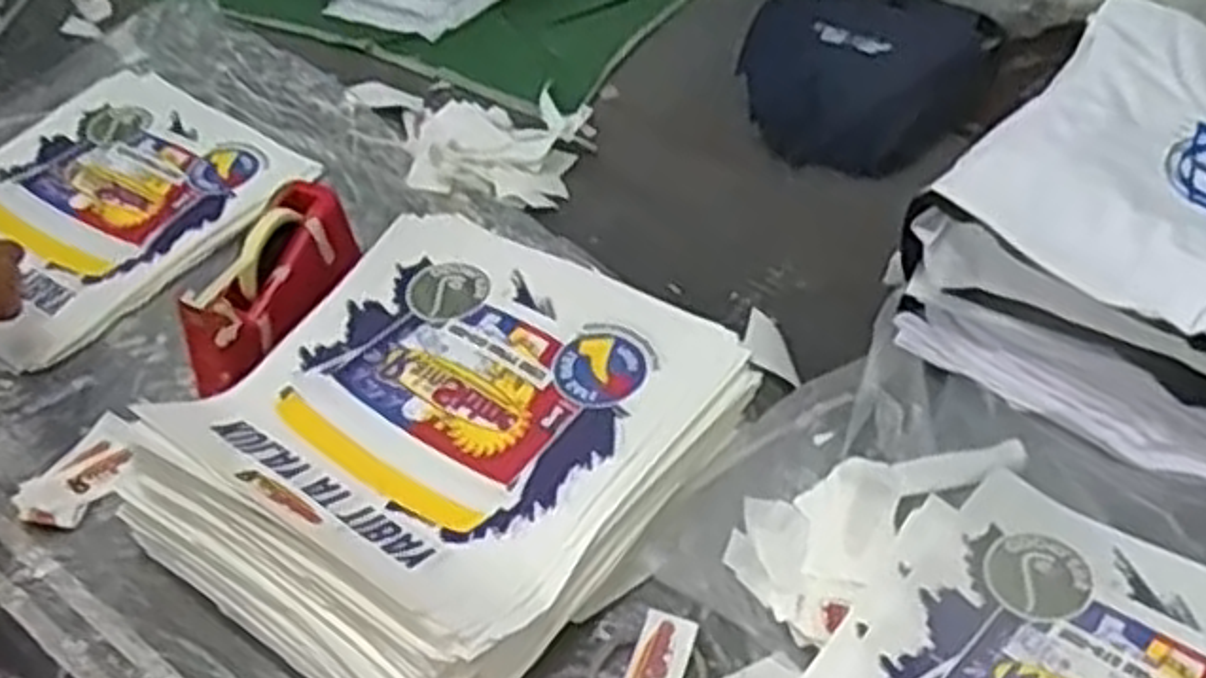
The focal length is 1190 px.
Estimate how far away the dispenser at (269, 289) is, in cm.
106.6
